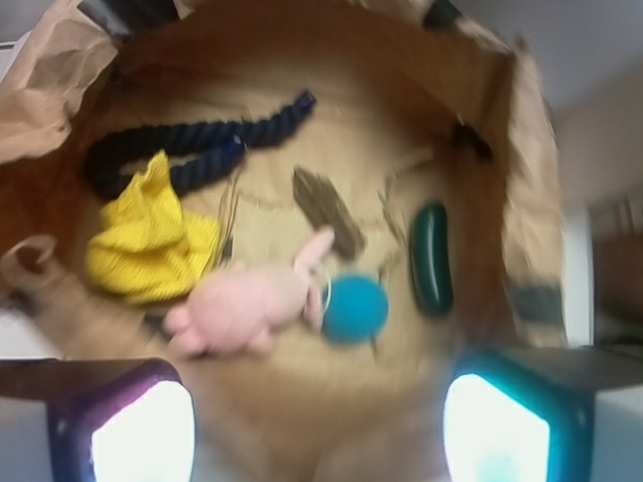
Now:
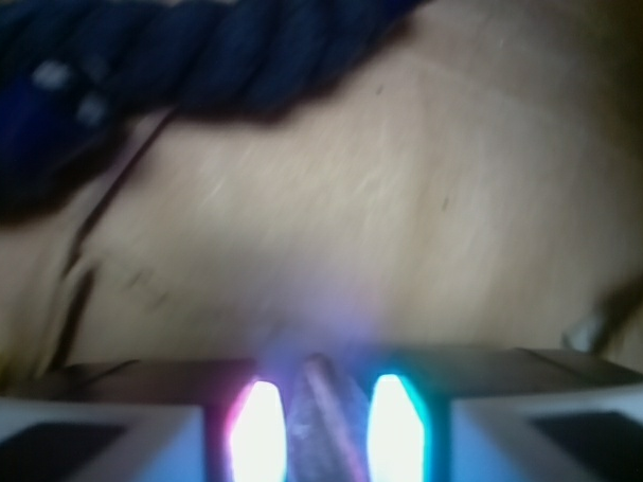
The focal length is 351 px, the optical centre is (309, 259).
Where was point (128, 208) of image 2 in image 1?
[243, 178]
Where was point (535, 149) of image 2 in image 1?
[354, 141]
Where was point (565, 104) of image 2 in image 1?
[361, 126]
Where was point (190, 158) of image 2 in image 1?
[257, 162]
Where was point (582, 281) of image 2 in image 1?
[379, 176]
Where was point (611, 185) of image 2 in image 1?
[383, 146]
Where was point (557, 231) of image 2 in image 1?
[367, 163]
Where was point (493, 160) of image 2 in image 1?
[342, 147]
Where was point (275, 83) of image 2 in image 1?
[278, 138]
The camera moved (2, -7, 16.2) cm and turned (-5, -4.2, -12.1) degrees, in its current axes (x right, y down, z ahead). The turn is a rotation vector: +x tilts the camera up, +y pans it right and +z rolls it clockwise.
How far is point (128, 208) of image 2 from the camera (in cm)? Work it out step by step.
In image 1: (243, 178)
Lens distortion: small
Corrected for the turn = (243, 178) rotated by (5, 4.2, 12.1) degrees = (290, 136)
Shift in x = 290 - 128 = 162 px
Pixels from centre = 290 - 309 = -19 px
Depth = (focal length * move right - pixels from centre * move ahead) / shift = (351 * 2 - (-19) * 16.2) / 162 = (702 - (-307.8)) / 162 = 1009.8 / 162 = 6.2 cm
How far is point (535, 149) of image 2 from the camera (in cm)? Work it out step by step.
In image 1: (354, 141)
Lens distortion: too large to triangulate
Estimated depth: about 7.1 cm
